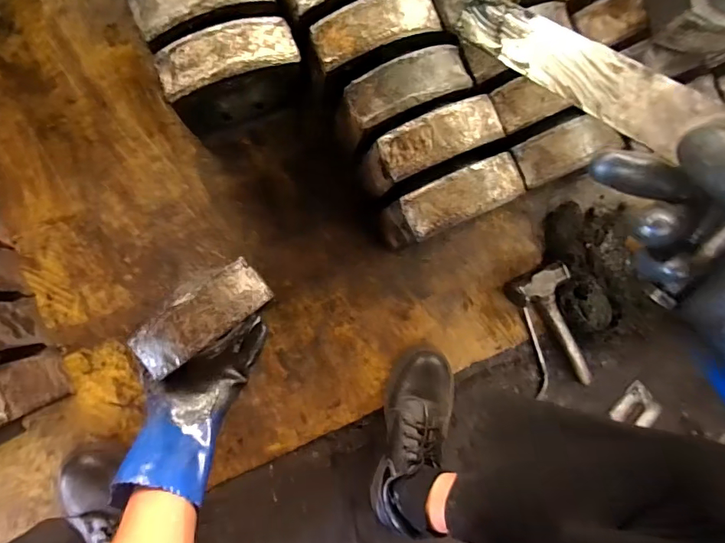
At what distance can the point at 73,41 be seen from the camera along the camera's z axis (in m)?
0.64

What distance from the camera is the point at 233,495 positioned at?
2.148 ft

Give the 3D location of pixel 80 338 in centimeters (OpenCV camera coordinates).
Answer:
(-41.7, 9.9, 63.1)

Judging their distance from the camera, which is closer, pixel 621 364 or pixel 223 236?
pixel 223 236

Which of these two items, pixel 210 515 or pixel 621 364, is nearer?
pixel 210 515

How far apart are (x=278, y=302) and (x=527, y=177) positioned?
391 mm

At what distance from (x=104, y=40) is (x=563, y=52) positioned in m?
0.66

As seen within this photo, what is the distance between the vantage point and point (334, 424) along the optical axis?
685mm

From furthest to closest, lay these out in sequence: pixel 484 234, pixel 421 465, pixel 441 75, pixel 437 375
1. pixel 484 234
2. pixel 437 375
3. pixel 421 465
4. pixel 441 75

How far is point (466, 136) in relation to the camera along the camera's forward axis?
53.4cm

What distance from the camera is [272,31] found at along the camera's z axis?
0.51 meters

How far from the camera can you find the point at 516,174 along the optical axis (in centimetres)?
56.3

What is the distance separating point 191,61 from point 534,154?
0.43m

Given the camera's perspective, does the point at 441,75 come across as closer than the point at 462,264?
Yes

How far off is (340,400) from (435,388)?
0.491ft

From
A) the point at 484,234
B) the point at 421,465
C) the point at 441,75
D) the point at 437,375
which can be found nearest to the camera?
the point at 441,75

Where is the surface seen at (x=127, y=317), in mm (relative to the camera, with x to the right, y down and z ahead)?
(-348, 69, 635)

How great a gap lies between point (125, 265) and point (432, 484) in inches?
20.97

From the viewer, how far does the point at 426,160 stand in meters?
0.53

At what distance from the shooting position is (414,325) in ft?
2.35

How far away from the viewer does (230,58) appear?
486mm

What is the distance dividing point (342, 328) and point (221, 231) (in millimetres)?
241

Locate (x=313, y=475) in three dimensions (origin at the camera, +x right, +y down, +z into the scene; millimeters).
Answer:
(-77, 320, 682)
